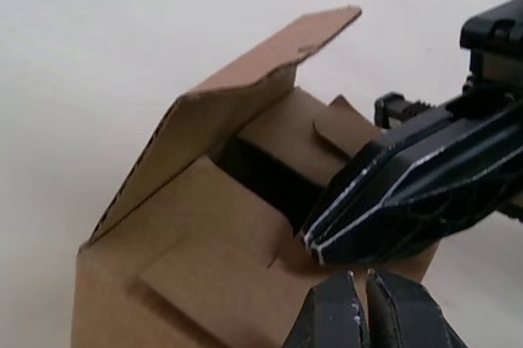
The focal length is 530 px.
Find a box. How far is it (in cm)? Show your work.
Pixel: (175, 327)
Edge pixels: (122, 183), (317, 265)
Span in pixels = sqrt((317 - 122)^2 + (265 - 183)^2) = 212 px
True span ≈ 4.7 cm
Distance = focal length * true span / span in pixels = 530 * 4.7 / 212 = 11.8 cm
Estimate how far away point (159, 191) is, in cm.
12.8
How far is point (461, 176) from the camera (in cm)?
12.5
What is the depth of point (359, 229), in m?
0.12
